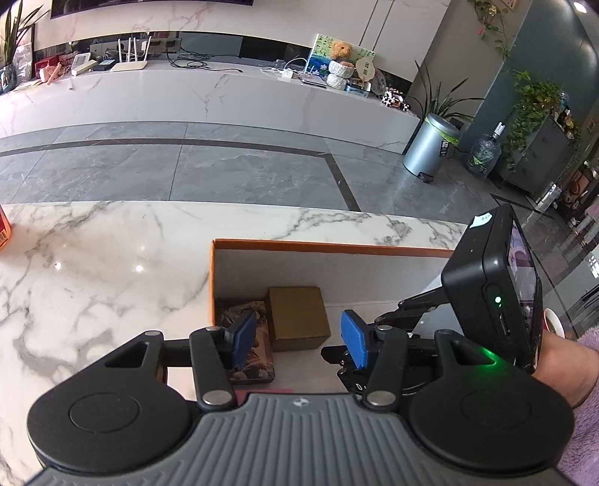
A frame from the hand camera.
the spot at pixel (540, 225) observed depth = 2.164 meters
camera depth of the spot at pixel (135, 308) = 0.271 meters
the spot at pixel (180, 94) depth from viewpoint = 1.183 meters
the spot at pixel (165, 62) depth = 1.140 meters
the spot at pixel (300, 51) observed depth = 1.389 meters
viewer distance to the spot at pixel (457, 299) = 0.135 meters
